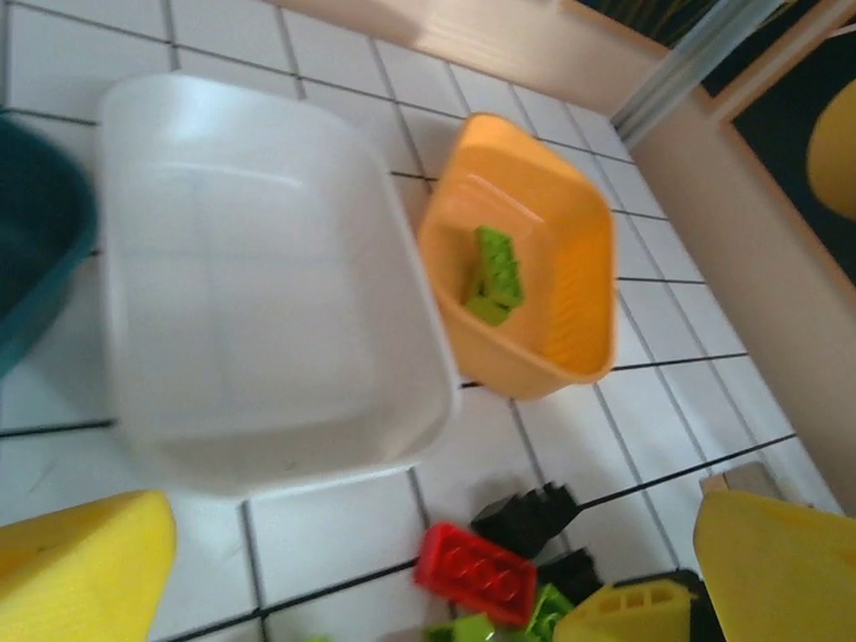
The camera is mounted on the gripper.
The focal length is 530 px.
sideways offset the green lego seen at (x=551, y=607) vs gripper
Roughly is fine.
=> Right 7 cm
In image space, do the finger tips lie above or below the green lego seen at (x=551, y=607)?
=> Above
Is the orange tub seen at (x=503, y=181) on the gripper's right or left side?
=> Right
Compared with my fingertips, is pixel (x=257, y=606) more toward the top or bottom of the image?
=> Bottom
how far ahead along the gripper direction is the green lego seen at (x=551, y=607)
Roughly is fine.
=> Approx. 13 cm
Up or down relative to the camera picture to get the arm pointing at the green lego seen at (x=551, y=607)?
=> Down
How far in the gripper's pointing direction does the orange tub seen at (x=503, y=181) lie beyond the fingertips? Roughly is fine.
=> Approx. 44 cm
